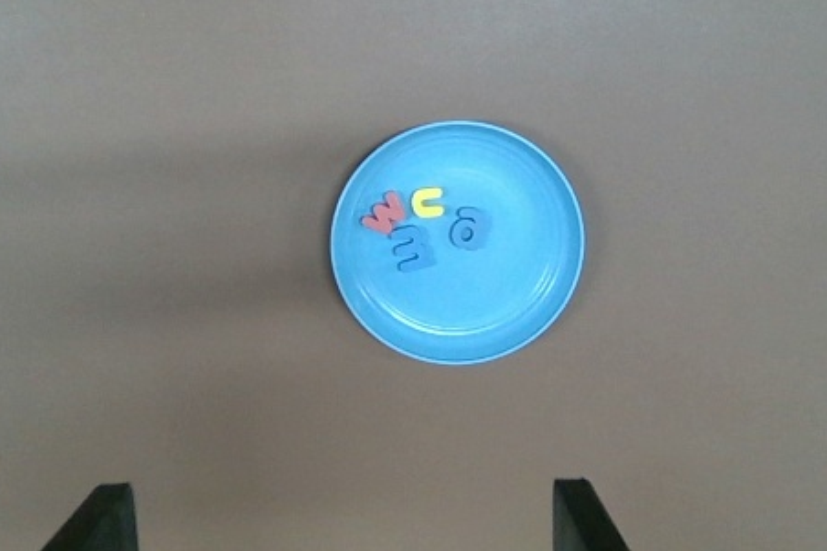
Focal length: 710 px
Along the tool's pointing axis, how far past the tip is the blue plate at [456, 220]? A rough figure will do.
Estimated 406 mm.
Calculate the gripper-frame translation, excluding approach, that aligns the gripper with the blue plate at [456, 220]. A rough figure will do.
64 mm right and 23 mm up should do it.
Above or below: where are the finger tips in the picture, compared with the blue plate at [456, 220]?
The finger tips appear below the blue plate at [456, 220] in the picture.
